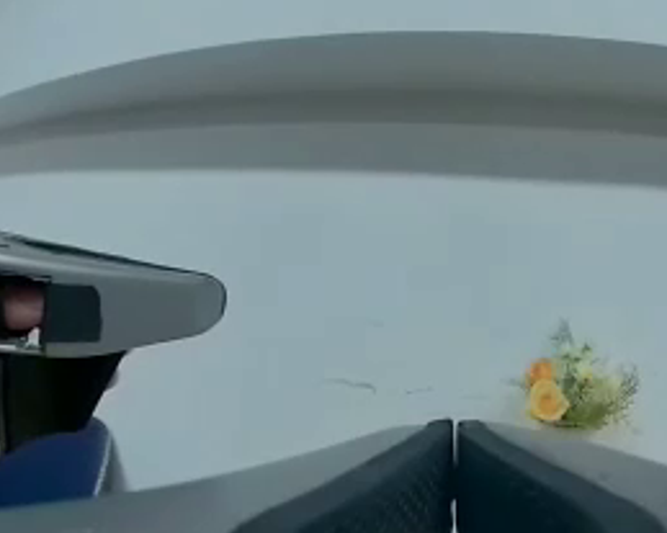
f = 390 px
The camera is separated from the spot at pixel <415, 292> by 599 millimetres.
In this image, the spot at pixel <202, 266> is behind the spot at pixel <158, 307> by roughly 584 millimetres.
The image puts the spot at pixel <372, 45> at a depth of 539 millimetres.
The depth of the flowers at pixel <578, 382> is 375 millimetres.
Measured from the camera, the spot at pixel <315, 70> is 640 millimetres away.
